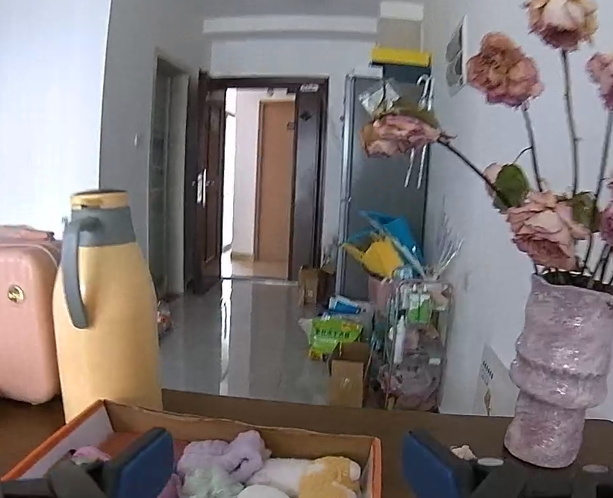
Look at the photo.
[request] How far back from the lens is the spot at (332,339)? Measure in feet. Don't use digits.
[reply] nine feet
[request] Ranking the spot at (234,131) and the spot at (331,388) by distance from the camera, which comes out farther?
[reply] the spot at (234,131)
[request] distance camera the spot at (472,286)
Measure in feet. Don't use digits.
[reply] six feet
[request] Which is closer to where the photo was taken from, the spot at (400,489) or the spot at (333,140)?
[reply] the spot at (400,489)
[request] Estimate the camera's range to the spot at (306,369). Measure in feet. Don't use digits.
[reply] nine feet
[request] What's the 3D distance the spot at (331,388) to the spot at (472,286)? Measure in feet. Don't use digits.
[reply] three feet
